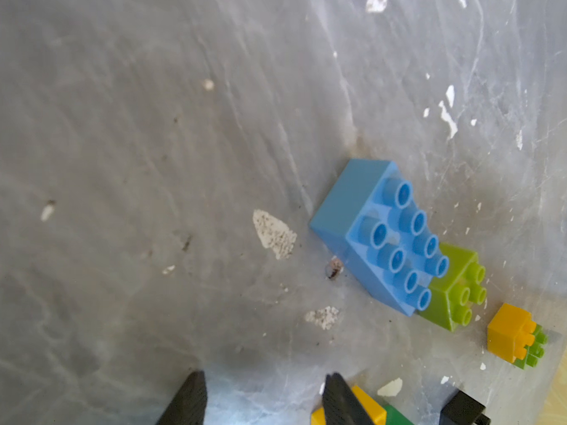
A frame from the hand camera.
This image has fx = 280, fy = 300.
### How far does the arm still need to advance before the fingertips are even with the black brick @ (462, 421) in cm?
6.9

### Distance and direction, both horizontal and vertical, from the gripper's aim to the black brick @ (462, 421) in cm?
15.6 to the right / 13.1 down

